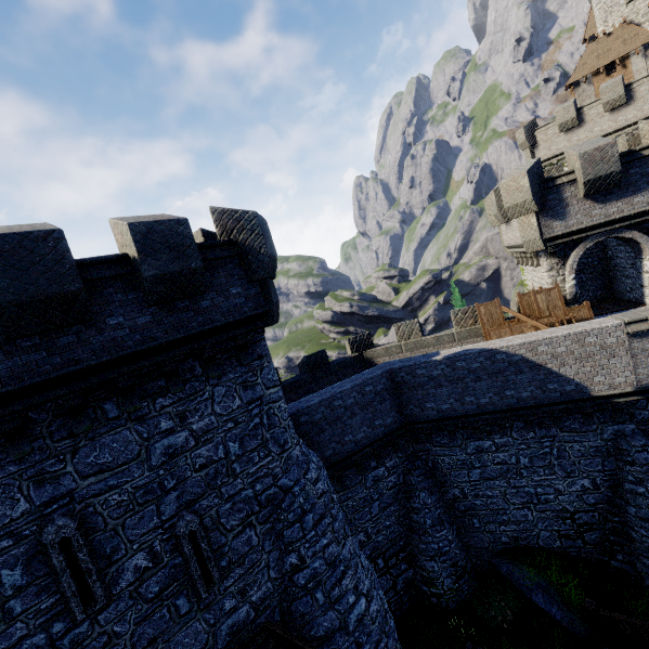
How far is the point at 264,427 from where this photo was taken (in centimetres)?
997

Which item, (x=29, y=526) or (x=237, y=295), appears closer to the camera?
(x=29, y=526)

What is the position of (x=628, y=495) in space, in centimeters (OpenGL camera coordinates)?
(1143, -645, -1323)

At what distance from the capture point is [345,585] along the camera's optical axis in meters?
10.3

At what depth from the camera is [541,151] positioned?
31459mm

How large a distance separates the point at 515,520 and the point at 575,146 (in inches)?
650

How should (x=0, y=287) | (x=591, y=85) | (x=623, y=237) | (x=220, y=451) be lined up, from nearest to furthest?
1. (x=0, y=287)
2. (x=220, y=451)
3. (x=623, y=237)
4. (x=591, y=85)

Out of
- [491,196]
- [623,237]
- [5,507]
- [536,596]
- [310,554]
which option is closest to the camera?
[5,507]

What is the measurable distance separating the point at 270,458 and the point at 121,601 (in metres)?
4.35

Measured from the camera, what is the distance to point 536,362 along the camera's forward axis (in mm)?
13265

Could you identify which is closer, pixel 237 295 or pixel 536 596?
pixel 237 295

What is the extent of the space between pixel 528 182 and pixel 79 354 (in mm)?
17616

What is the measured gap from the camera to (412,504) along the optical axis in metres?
15.4

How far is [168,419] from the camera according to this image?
8292 millimetres

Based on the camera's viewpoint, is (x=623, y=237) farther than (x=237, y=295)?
Yes

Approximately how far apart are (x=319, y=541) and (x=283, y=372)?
65.6 metres

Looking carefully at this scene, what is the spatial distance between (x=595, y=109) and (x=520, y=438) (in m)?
29.2

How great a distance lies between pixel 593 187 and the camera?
1494cm

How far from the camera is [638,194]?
48.7ft

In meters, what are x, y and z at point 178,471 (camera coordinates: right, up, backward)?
(-3.55, -3.57, -8.30)

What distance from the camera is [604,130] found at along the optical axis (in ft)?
92.6

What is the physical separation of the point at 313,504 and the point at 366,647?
4.39 metres

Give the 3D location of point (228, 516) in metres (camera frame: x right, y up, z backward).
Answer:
(-2.53, -5.01, -8.97)
